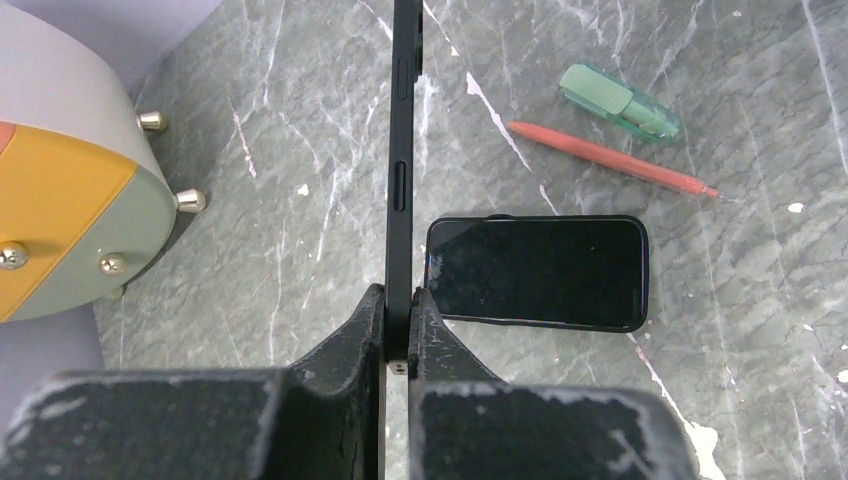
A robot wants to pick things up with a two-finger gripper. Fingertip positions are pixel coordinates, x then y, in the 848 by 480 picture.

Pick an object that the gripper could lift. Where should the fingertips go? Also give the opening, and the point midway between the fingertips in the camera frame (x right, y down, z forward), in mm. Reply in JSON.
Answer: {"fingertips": [[526, 336], [530, 209]], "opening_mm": 90, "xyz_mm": [75, 20, 305]}

